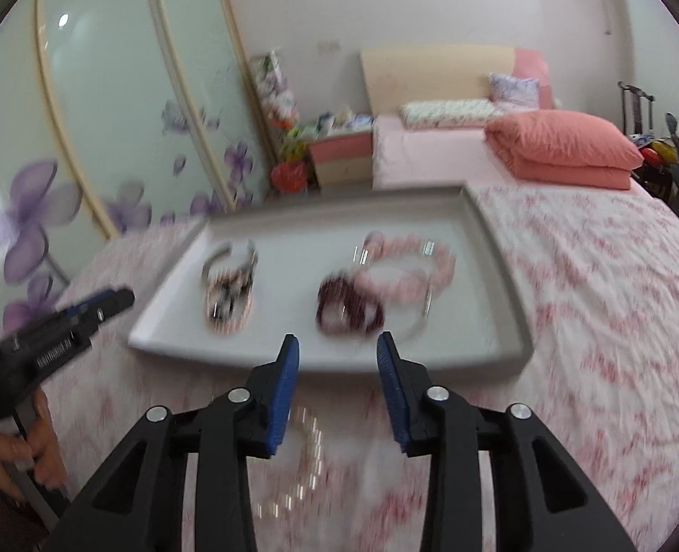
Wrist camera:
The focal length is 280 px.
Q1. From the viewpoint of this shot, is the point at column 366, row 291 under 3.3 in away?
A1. no

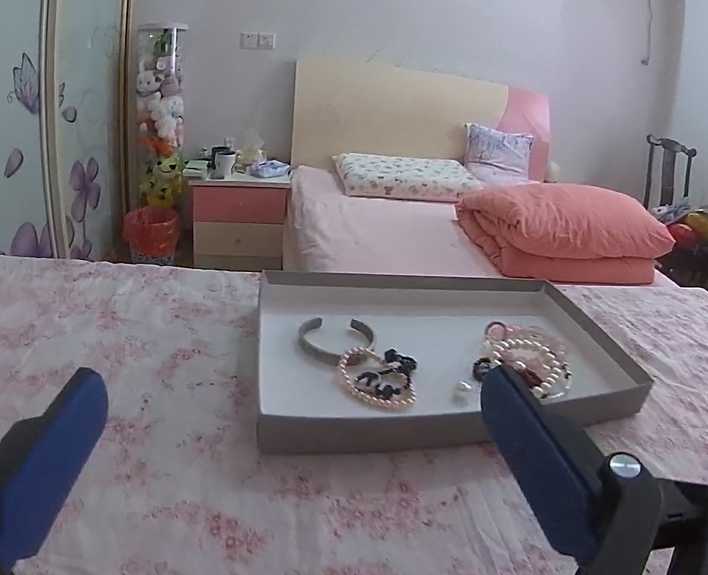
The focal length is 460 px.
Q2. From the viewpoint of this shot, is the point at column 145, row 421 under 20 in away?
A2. yes

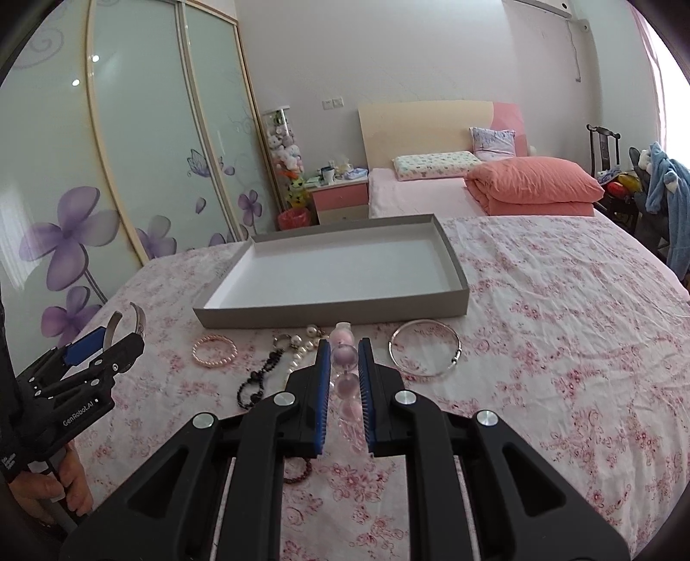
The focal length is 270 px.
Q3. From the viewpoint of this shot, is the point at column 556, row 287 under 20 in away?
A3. yes

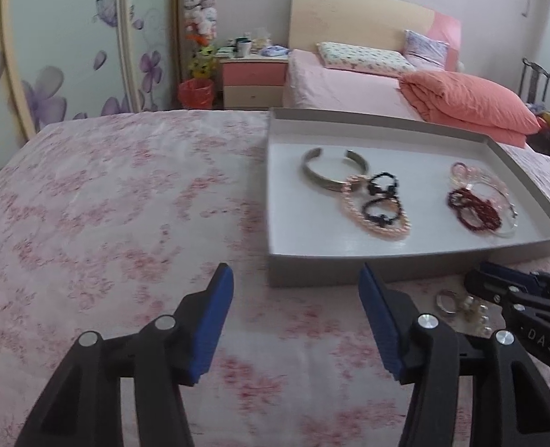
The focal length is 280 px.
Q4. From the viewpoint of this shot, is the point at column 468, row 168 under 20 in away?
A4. yes

